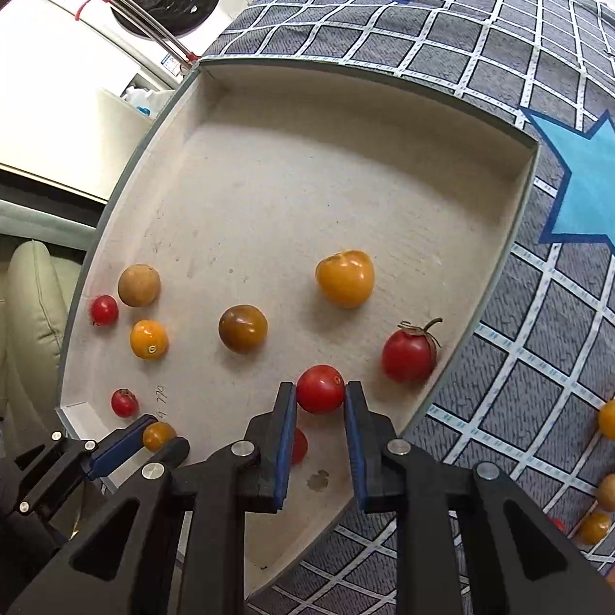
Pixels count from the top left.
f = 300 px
Which way in the image would the red tomato seen at column 321, row 385 need to slide to cover the yellow tomato seen at column 147, row 334, left or right?
left
When adding a border on one side to centre the yellow tomato seen at column 147, row 334, which side is left without a border, left or right?
right
